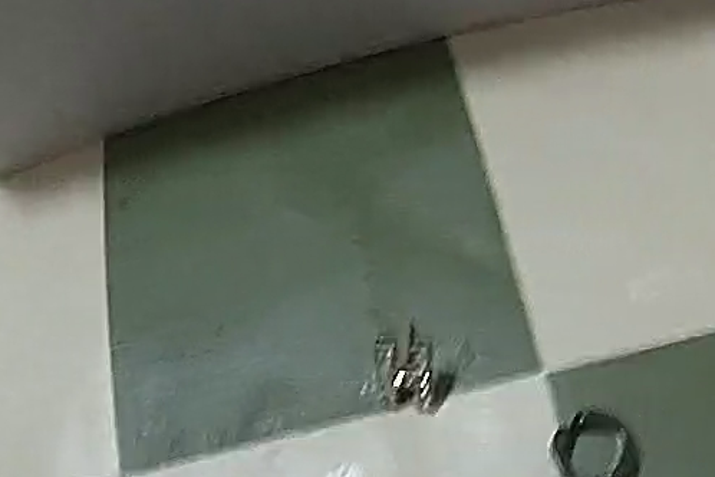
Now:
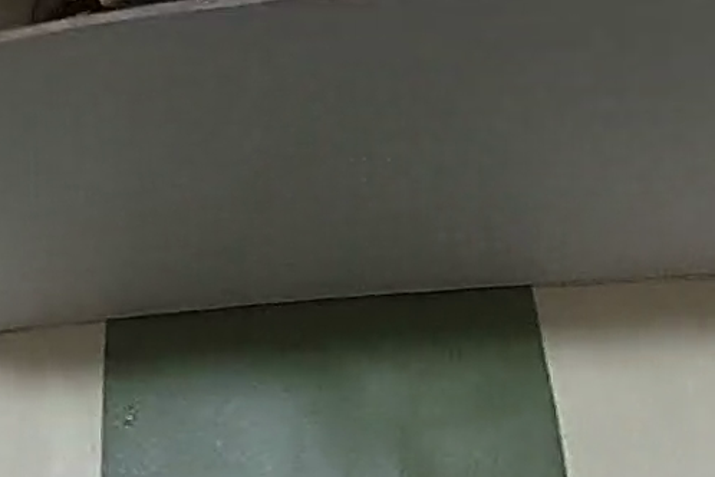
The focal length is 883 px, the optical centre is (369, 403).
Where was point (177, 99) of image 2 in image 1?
out of view
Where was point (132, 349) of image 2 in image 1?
[127, 155]
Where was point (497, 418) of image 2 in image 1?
[427, 146]
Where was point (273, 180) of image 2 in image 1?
out of view
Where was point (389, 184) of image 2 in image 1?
out of view
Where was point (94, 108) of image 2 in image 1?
out of view
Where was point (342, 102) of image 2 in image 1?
out of view
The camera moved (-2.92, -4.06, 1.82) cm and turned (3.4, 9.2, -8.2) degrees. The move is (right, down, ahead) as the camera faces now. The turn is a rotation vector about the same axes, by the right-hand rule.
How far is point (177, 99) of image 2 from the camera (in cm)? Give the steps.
Match in image 1: out of view, so can't triangulate
Estimated depth: about 9.9 cm
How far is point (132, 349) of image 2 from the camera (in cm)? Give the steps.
Match in image 1: (127, 155)
Lens distortion: too large to triangulate
Estimated depth: about 14.8 cm
